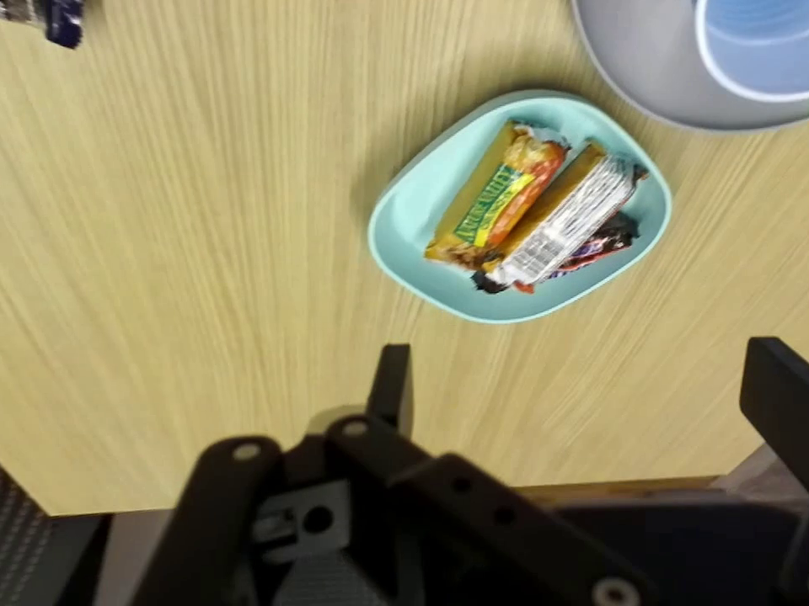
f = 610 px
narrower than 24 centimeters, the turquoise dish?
Yep
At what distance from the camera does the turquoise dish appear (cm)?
~41.7 centimeters
